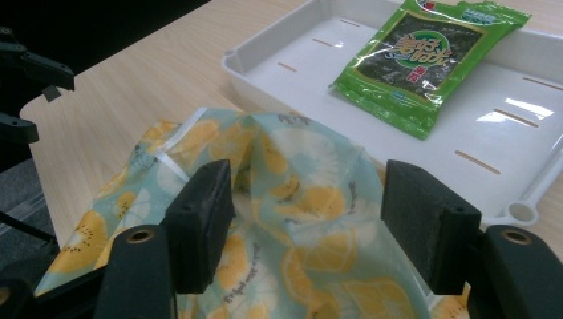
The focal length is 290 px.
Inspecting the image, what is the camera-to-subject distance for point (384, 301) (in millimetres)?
123

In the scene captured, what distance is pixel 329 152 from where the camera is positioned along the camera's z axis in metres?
0.16

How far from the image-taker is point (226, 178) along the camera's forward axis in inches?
3.65

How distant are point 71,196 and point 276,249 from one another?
233mm

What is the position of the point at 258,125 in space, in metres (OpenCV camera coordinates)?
(-0.013, -0.019, 0.167)

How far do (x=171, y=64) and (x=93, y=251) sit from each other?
30.7cm

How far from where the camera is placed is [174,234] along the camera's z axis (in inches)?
2.68

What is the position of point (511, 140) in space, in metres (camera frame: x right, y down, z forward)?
(0.195, -0.016, 0.241)

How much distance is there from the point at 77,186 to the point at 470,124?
39.6cm

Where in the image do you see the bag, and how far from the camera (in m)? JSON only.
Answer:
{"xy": [299, 173], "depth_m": 0.164}

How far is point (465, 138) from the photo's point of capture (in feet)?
0.82

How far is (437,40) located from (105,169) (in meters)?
0.37

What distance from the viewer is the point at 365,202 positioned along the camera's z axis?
133 mm

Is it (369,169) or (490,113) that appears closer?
(369,169)

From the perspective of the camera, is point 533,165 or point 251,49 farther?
point 251,49

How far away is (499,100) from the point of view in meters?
0.27

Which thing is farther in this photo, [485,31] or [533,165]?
[485,31]

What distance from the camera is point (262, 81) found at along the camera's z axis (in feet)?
1.16
